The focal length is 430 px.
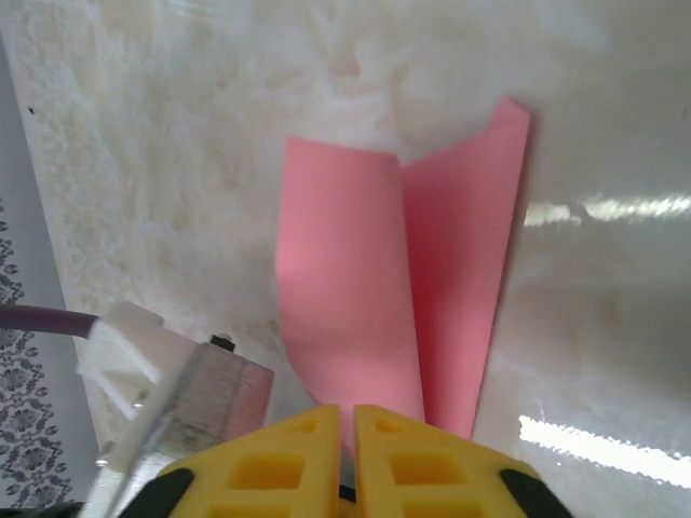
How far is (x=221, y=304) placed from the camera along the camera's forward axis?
22.9 cm

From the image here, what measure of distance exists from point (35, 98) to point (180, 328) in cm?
35.1

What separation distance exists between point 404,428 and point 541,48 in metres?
0.087

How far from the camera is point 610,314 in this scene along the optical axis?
0.095 metres

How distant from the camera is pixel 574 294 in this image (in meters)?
0.100

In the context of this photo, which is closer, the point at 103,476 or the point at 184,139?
the point at 103,476

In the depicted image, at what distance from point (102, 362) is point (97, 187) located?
278 millimetres

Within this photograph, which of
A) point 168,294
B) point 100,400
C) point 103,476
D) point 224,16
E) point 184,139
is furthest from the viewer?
point 100,400

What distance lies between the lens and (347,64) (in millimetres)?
135

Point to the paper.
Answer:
(356,281)

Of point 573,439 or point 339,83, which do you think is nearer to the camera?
point 573,439

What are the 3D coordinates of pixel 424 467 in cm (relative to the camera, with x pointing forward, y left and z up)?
(7.1, -1.3, -3.4)

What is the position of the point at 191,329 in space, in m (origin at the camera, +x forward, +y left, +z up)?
(0.266, 0.097, -0.042)

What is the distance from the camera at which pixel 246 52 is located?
0.171m

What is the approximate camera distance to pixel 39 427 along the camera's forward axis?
574 mm

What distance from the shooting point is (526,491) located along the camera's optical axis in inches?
2.26

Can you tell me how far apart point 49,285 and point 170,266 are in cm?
42.3

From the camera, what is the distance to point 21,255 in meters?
0.556
